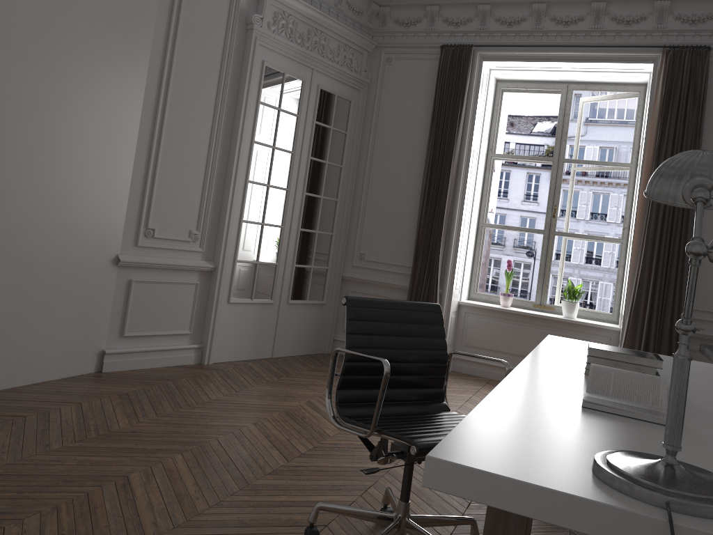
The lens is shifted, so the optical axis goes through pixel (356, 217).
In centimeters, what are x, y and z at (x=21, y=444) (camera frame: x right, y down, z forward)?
(-154, 104, 282)

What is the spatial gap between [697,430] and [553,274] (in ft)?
24.3

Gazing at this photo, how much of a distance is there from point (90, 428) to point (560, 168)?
4.80 m

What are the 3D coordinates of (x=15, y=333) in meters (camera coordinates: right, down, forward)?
(-2.00, 0.68, 3.61)

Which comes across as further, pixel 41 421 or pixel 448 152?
pixel 448 152

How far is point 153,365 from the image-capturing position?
15.0ft

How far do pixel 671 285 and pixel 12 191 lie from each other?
189 inches

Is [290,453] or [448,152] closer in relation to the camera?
[290,453]

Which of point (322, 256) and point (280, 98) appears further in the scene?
point (322, 256)

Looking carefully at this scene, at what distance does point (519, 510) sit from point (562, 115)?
18.4 ft

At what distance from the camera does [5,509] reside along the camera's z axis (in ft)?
7.30

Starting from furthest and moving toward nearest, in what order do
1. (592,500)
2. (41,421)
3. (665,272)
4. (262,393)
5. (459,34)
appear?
1. (459,34)
2. (665,272)
3. (262,393)
4. (41,421)
5. (592,500)

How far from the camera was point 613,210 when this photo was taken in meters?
8.61

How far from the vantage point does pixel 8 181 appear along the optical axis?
3.46 metres

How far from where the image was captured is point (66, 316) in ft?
12.9

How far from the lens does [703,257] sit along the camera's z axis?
1.06 m

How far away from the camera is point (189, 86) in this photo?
4.65m

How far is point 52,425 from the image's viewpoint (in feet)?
10.2

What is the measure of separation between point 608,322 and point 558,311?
18.2 inches

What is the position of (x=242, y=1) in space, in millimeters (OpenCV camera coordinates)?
(-920, -1742, 4972)

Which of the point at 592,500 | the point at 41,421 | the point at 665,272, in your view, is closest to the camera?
the point at 592,500

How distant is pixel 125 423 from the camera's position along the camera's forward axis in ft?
10.8

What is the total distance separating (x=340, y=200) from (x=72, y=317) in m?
2.79
